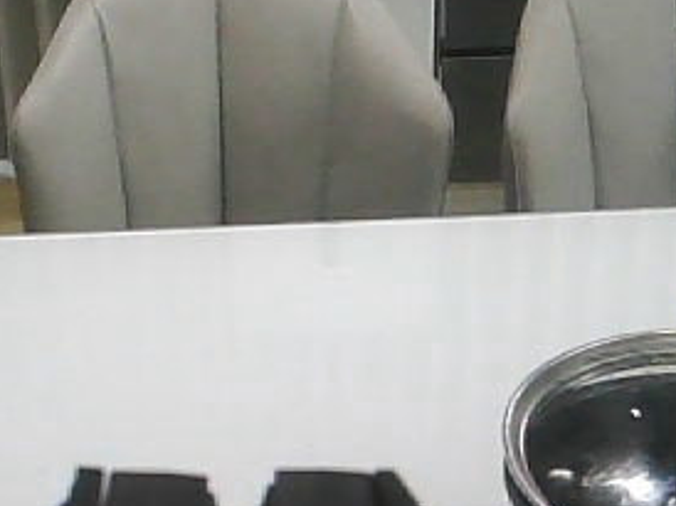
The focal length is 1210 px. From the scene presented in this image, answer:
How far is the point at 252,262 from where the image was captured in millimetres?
851

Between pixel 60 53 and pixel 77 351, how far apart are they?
0.68 metres

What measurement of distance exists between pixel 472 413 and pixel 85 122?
0.79 metres

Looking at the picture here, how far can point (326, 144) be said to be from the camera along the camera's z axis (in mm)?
1370

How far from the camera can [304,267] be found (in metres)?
0.84

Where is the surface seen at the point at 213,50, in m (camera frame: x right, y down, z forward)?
(-0.143, -0.233, 1.386)

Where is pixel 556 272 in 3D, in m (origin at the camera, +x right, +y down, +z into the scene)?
(0.146, 0.013, 0.832)

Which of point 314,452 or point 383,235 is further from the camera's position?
point 383,235

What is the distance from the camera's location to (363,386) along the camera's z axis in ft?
2.14

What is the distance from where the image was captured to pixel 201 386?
650 millimetres

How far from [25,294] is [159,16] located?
651 millimetres

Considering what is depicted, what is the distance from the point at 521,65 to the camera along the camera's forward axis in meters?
1.34

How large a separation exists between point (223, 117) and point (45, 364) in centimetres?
75.1

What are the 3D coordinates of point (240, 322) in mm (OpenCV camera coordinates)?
(-60, 42, 740)

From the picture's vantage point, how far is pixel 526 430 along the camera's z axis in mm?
399

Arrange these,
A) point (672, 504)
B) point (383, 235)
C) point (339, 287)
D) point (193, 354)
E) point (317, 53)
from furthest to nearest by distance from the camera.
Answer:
point (317, 53), point (383, 235), point (339, 287), point (193, 354), point (672, 504)

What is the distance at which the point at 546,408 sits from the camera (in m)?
0.41

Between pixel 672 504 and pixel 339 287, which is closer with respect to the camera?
pixel 672 504

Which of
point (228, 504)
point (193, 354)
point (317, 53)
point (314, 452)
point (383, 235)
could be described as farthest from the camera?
point (317, 53)

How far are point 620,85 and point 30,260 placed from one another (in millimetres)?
793

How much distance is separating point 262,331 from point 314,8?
724 millimetres

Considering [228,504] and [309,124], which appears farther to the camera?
[309,124]

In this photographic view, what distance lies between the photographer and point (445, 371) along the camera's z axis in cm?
67.5
